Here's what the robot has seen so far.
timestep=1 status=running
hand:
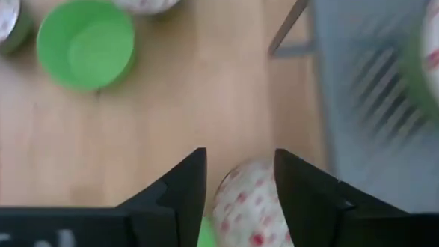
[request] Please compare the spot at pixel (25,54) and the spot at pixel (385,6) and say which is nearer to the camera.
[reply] spot at pixel (385,6)
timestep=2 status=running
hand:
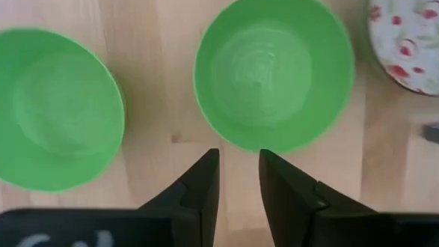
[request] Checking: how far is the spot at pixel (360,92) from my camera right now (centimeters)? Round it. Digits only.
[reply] 23
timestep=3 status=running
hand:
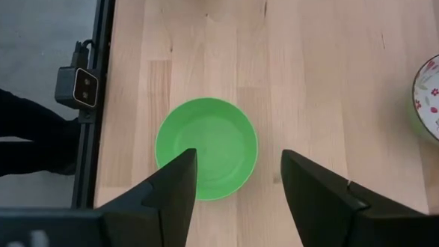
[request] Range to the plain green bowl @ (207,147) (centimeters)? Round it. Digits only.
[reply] 32
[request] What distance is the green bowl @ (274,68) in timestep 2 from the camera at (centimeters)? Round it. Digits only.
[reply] 22
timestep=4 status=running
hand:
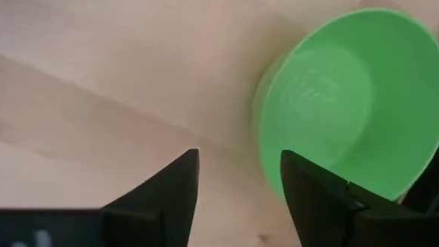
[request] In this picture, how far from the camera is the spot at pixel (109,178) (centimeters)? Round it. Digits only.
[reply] 16
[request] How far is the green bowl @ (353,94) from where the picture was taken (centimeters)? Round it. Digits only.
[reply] 17
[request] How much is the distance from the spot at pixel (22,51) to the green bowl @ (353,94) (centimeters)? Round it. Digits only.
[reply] 21
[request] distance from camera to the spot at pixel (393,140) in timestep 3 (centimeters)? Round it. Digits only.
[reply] 32
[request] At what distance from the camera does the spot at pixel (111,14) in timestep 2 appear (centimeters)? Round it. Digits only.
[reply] 20
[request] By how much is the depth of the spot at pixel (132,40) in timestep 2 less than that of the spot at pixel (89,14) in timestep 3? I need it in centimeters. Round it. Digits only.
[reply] 110
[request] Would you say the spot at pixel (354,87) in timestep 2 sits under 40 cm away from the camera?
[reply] Yes
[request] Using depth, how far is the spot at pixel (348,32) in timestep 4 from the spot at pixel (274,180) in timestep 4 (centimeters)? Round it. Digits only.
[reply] 10
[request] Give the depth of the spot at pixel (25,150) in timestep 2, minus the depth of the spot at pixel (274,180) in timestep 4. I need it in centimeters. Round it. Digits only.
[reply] 7
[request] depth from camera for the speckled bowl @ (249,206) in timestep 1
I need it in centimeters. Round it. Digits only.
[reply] 32
